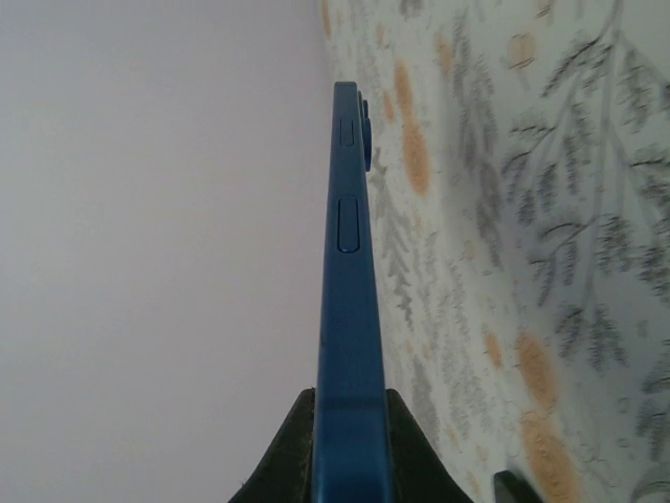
If I'm looking through this camera, how far away is the spot at [481, 362]? No need to be exact. Use a full sentence. -> The z-distance from the camera to the spot at [481, 362] is 24 cm.
When you look at this photo, can you tell me which of the two, the spot at [108, 282] or the spot at [406, 344], is positioned farther away from the camera that took it? Use a full sentence. -> Of the spot at [108, 282] and the spot at [406, 344], the more remote from the camera is the spot at [108, 282].
How far from the camera would you say the spot at [190, 237] is? No need to be exact. Use a full sentence. -> The estimated depth of the spot at [190, 237] from the camera is 53 cm.
How distant is the spot at [481, 362] from the spot at [246, 478]? No need to be exact. Use a full sentence. -> distance from the spot at [246, 478] to the spot at [481, 362] is roughly 50 cm
If I drew a straight line from the spot at [265, 392] to the spot at [190, 237], how long would it be? No need to be exact. Use a full sentence. -> As the crow flies, the spot at [265, 392] to the spot at [190, 237] is 23 cm.
I want the one farther from the camera, the spot at [246, 478] or the spot at [160, 245]. Use a full sentence. -> Of the spot at [246, 478] and the spot at [160, 245], the camera is farther from the spot at [246, 478].
